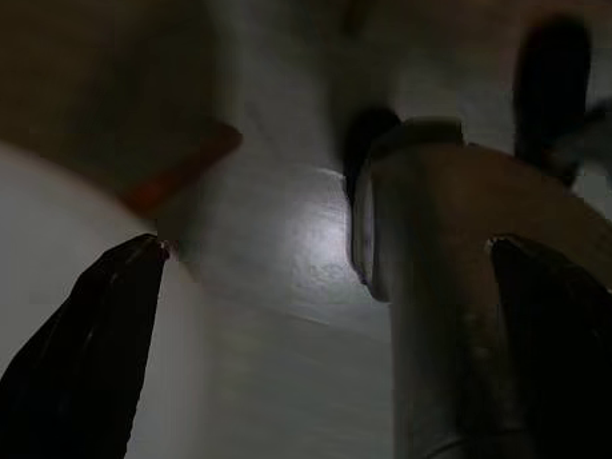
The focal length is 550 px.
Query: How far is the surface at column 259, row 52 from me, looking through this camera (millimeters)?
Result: 576 millimetres
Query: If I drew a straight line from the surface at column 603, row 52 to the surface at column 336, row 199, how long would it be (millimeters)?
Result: 324 millimetres
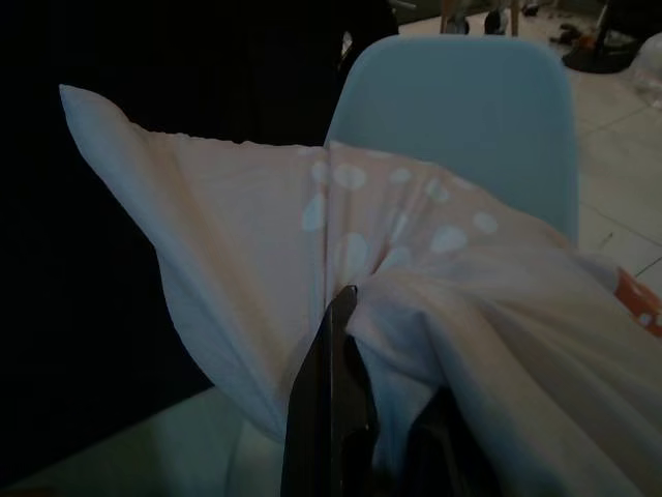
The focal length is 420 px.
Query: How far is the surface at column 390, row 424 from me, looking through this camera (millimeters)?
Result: 71 millimetres
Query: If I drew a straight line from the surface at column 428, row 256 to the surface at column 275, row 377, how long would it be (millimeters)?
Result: 60 millimetres
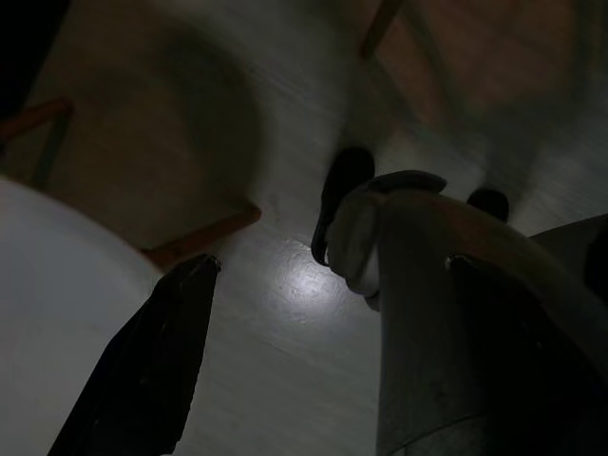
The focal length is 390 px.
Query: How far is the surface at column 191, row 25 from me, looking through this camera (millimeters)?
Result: 591 millimetres
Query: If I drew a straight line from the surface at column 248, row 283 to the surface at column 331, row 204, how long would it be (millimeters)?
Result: 197 millimetres
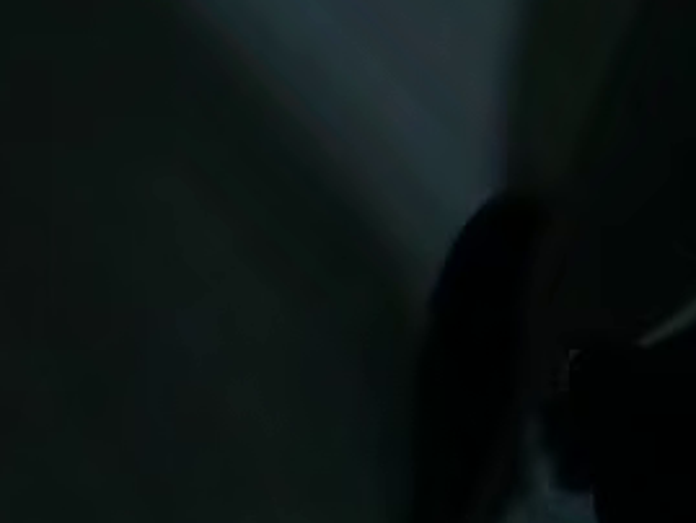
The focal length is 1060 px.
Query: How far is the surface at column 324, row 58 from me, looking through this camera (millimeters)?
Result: 515 millimetres
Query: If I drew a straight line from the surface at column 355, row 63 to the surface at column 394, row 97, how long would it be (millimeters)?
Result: 25 millimetres
